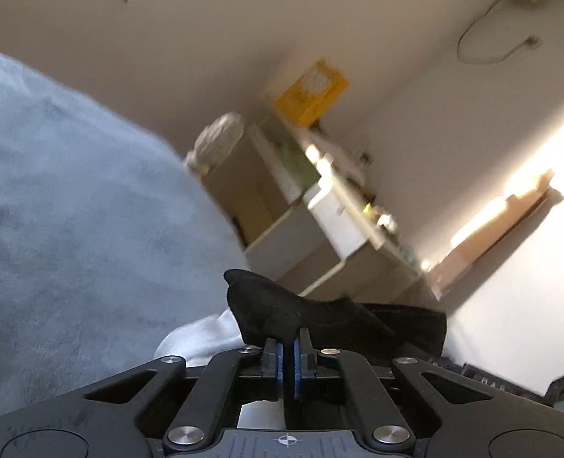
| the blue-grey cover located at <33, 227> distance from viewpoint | 279 millimeters |
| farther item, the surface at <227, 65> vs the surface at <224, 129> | the surface at <227, 65> |
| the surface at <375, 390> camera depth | 77 millimeters |
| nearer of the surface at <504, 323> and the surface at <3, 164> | the surface at <3, 164> |
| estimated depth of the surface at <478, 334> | 1067 millimeters |
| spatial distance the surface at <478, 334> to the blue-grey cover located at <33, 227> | 1299 millimeters |
